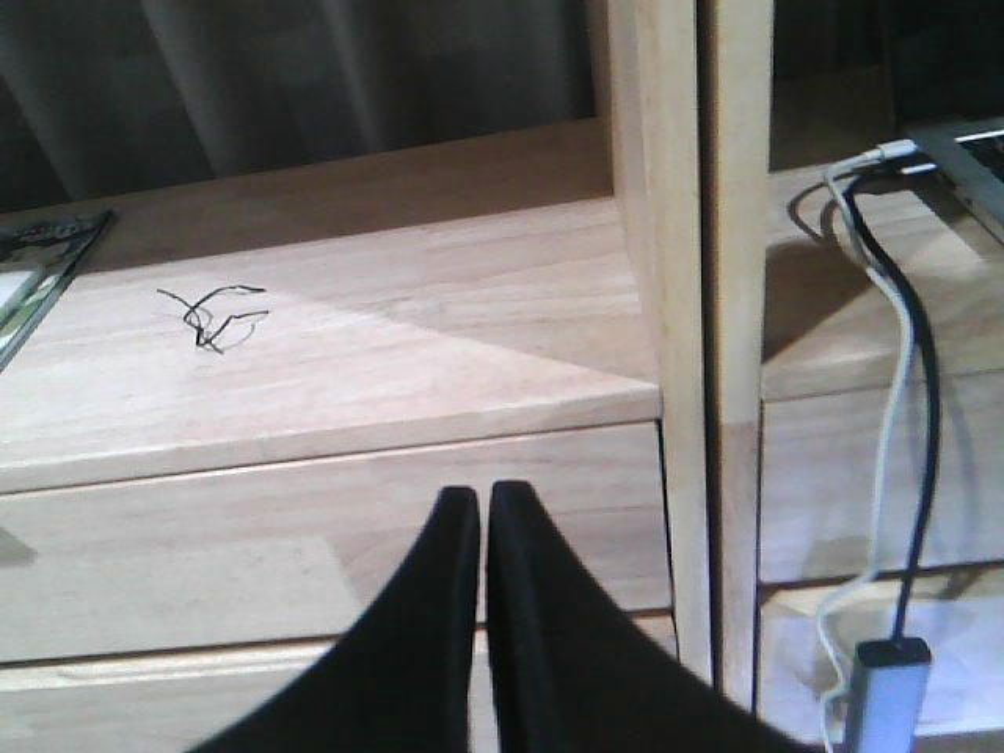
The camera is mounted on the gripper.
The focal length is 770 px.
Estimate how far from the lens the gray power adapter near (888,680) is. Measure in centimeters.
Approx. 39.8 centimetres.
